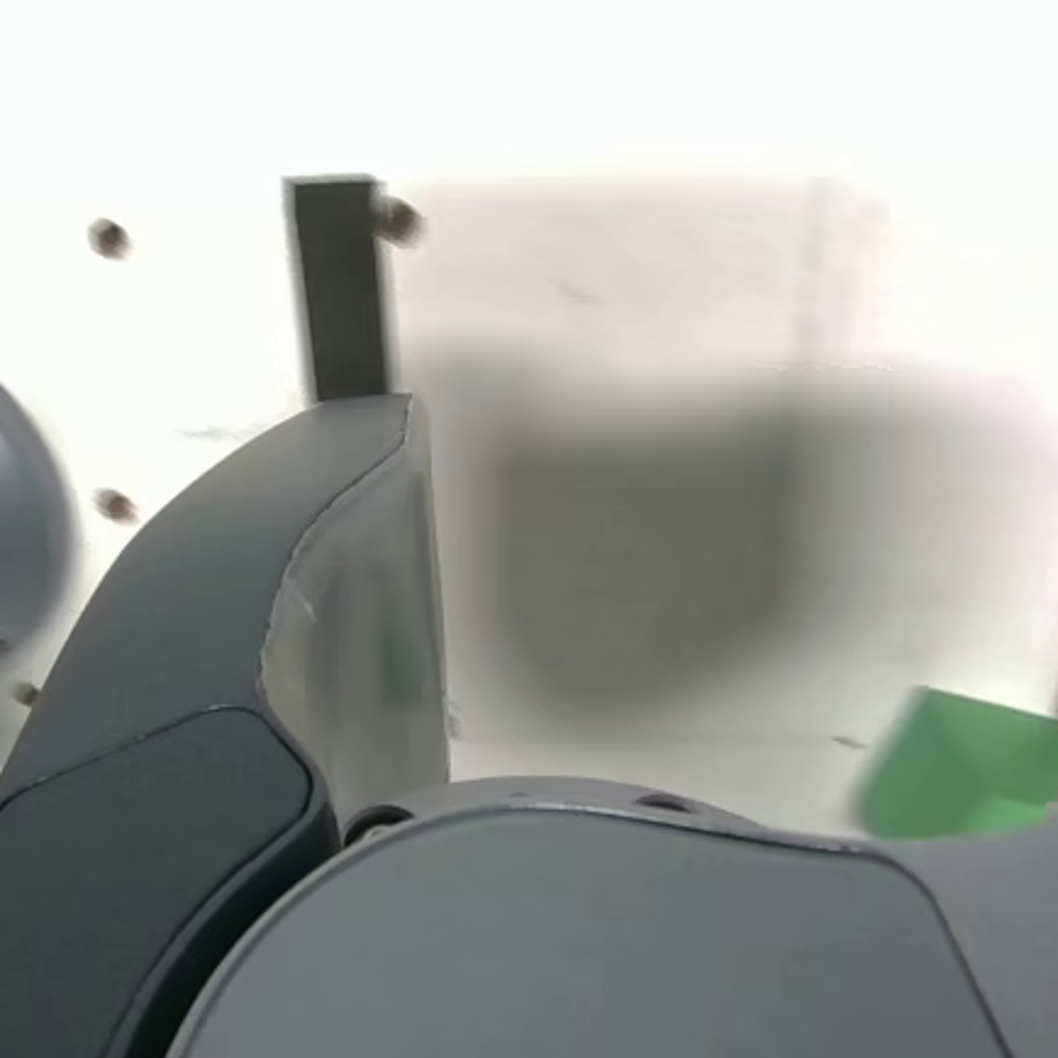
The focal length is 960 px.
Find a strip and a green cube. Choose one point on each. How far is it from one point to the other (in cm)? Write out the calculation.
Strip: pixel (337, 284), depth: about 21.0 cm
Green cube: pixel (959, 764), depth: about 22.6 cm
Gap in the image plane: about 18.5 cm
Depth gap = 22.6 - 21.0 = 1.6 cm
Straight-line distance = sqrt(gap in the image plane^2 + depth gap^2) = sqrt(18.5^2 + 1.6^2) = 18.6 cm
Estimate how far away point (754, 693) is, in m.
0.25
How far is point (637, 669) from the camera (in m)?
0.25
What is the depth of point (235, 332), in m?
0.22
